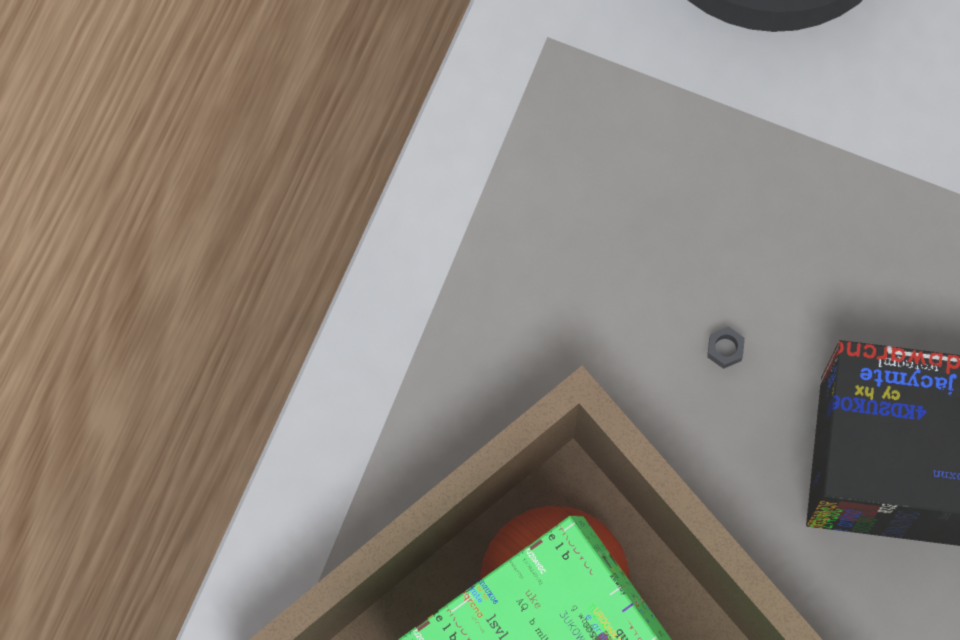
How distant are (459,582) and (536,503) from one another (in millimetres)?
51

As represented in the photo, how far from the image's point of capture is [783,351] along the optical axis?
1406mm

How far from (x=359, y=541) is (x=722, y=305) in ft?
0.666

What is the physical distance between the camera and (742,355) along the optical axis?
54.99 inches

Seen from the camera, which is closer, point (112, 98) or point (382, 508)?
point (382, 508)

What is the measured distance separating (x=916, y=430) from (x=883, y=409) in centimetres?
1.7

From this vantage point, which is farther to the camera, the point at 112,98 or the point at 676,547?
the point at 112,98

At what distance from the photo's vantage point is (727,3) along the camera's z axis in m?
1.420

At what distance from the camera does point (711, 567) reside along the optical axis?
4.348 feet

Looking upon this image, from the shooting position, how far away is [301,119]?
2.230 m

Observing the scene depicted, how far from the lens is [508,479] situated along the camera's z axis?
1.356 m

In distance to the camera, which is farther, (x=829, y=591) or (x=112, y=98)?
(x=112, y=98)

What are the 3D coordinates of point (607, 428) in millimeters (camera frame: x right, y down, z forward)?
(56, 48, 1319)

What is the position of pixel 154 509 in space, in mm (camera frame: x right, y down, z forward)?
(-233, 136, 2156)

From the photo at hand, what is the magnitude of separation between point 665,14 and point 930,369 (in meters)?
0.234

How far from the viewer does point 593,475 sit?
1388mm

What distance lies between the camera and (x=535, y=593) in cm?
120.2
